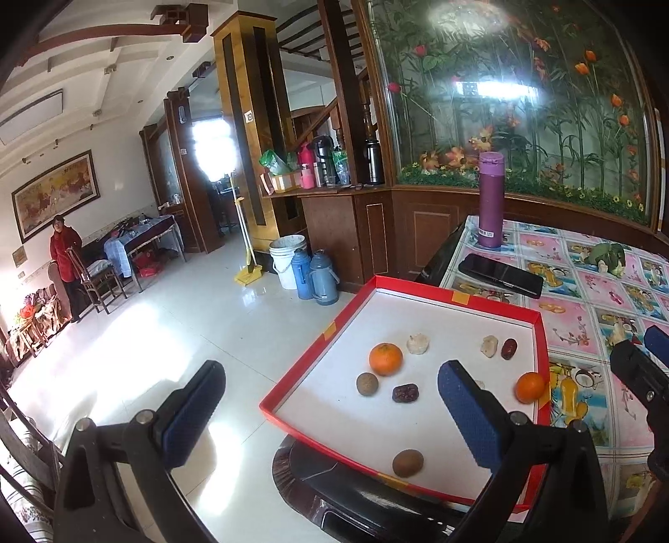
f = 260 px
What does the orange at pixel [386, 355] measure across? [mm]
35 mm
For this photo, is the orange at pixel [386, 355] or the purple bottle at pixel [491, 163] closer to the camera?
the orange
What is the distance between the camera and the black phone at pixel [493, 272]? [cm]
40.4 cm
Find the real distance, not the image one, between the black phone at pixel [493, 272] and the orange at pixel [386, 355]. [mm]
302 mm
